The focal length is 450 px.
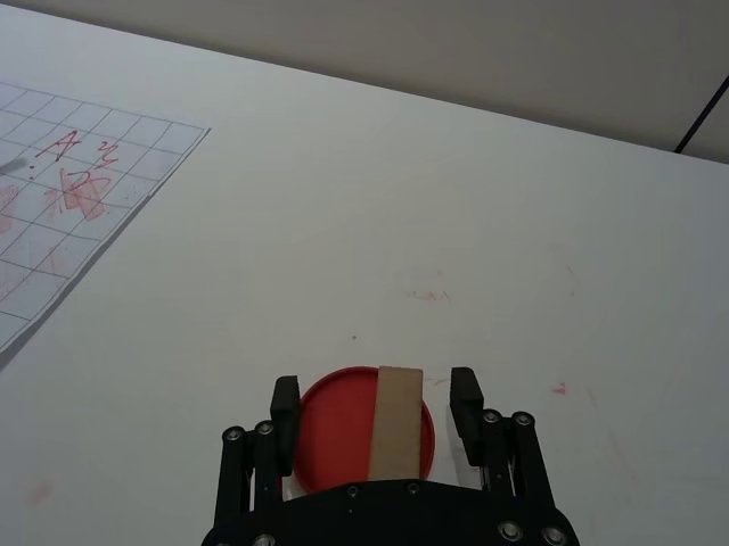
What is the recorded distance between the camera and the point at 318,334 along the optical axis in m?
0.237

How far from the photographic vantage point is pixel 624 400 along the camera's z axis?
0.734 ft

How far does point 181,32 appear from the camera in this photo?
0.407 meters

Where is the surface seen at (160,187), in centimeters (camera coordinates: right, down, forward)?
(-13.5, -5.6, 29.0)

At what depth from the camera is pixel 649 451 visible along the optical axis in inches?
8.28

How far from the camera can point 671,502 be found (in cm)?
19.9

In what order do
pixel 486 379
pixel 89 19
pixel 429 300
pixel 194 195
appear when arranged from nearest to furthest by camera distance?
pixel 486 379 → pixel 429 300 → pixel 194 195 → pixel 89 19

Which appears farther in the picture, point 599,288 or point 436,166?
point 436,166

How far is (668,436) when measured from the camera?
214 millimetres

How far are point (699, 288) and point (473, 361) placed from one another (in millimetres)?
152

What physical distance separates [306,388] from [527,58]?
300 millimetres

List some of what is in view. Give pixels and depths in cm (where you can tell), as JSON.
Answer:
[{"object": "white desk", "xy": [455, 229], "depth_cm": 28.1}, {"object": "stamp", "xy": [399, 421]}]

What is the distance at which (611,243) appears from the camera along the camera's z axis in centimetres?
27.9

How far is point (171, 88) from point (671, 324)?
379 mm

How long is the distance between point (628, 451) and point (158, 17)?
0.487 m

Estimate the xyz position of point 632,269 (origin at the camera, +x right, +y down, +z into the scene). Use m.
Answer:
(0.161, -0.002, 0.270)

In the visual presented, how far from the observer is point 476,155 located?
318 mm

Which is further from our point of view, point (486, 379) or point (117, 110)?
point (117, 110)
